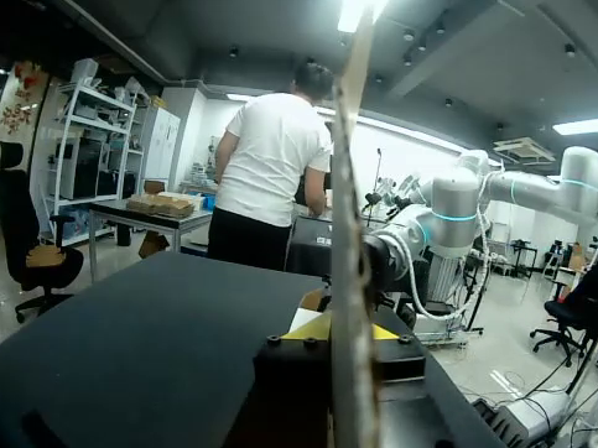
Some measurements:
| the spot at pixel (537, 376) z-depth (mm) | 1039 |
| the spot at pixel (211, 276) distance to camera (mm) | 653 |
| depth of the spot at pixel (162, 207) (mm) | 1348 |
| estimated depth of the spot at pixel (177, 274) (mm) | 619 |
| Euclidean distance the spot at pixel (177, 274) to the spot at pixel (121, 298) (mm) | 200 |
